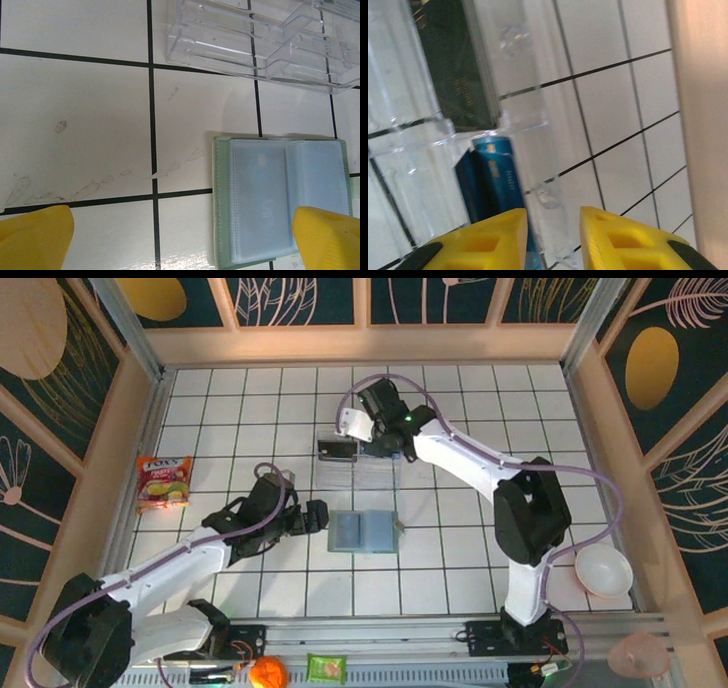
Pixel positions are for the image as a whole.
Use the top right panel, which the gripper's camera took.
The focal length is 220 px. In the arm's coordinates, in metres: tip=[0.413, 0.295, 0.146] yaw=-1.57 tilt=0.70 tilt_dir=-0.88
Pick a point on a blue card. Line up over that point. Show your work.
Blue card: at (500, 185)
Where the gripper would land: (515, 197)
Gap right in the picture ≈ -0.004 m
Gap up in the picture ≈ 0.004 m
Picture right, in the arm's axes = (cos(yaw), sin(yaw)) = (cos(-1.57), sin(-1.57)) = (0.001, -1.000)
Picture up, in the arm's axes = (-sin(yaw), cos(yaw)) = (1.000, 0.001)
Move = gap right × picture right + gap up × picture up = -0.004 × (0.001, -1.000) + 0.004 × (1.000, 0.001) = (0.004, 0.004) m
Target = tip + move = (0.413, 0.295) + (0.004, 0.004) = (0.417, 0.299) m
Length of the move = √(0.004² + 0.004²) = 0.006 m
Lined up before moving (within 0.02 m)? 0.006 < 0.02, so yes
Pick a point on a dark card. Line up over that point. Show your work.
Dark card: at (452, 73)
Where the gripper would land: (515, 197)
Gap right in the picture ≈ -0.029 m
Gap up in the picture ≈ 0.069 m
Picture right, in the arm's axes = (cos(yaw), sin(yaw)) = (cos(-1.57), sin(-1.57)) = (0.001, -1.000)
Picture up, in the arm's axes = (-sin(yaw), cos(yaw)) = (1.000, 0.001)
Move = gap right × picture right + gap up × picture up = -0.029 × (0.001, -1.000) + 0.069 × (1.000, 0.001) = (0.069, 0.029) m
Target = tip + move = (0.413, 0.295) + (0.069, 0.029) = (0.482, 0.324) m
Length of the move = √(0.069² + 0.029²) = 0.075 m
Lined up before moving (within 0.02 m)? 0.075 ≥ 0.02, so no
